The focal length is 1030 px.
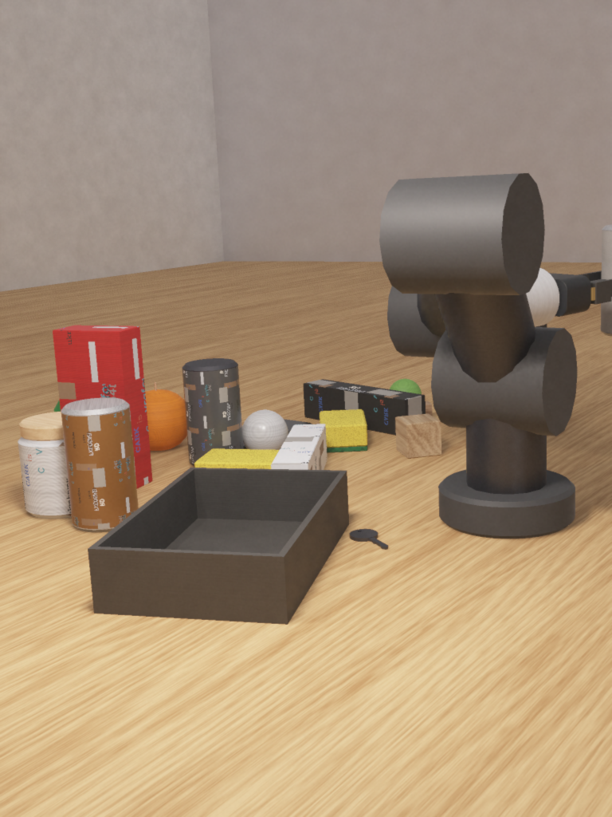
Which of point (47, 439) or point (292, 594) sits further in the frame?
point (47, 439)

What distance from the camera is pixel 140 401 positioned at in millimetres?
1145

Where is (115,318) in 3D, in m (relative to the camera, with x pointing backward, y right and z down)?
(-2.724, -0.503, -0.236)

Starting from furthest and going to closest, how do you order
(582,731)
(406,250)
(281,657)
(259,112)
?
1. (259,112)
2. (406,250)
3. (281,657)
4. (582,731)

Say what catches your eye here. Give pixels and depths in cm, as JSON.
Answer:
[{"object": "can", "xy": [100, 463], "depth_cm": 98.8}, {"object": "bin", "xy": [226, 526], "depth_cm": 99.7}]

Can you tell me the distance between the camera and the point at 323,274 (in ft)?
12.314

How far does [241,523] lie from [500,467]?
254mm

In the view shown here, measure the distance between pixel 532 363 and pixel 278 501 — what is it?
0.911 ft

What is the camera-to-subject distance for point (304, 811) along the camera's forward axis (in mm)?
542

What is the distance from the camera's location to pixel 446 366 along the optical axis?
3.088ft

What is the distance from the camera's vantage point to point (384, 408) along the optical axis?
1.336 meters

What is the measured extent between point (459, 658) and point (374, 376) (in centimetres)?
105.3

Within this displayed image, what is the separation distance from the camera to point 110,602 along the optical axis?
807 mm

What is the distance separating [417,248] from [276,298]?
7.200 ft

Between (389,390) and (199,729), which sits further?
(389,390)

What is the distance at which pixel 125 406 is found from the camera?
39.48 inches

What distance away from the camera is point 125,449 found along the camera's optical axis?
1.002 metres

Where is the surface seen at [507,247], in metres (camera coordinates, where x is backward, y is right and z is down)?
(-0.801, 0.156, -0.125)
